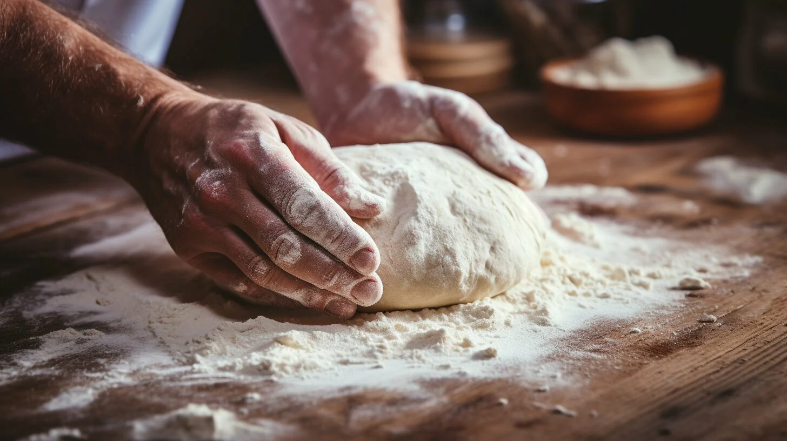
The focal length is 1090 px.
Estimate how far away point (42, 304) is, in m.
0.654
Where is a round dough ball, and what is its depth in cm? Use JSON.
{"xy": [444, 226], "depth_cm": 62.6}
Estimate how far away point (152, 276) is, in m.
0.686
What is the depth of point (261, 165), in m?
0.602
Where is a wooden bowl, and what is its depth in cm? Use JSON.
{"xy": [633, 105], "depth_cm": 92.1}
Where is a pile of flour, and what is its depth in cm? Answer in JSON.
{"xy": [630, 66], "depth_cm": 95.6}
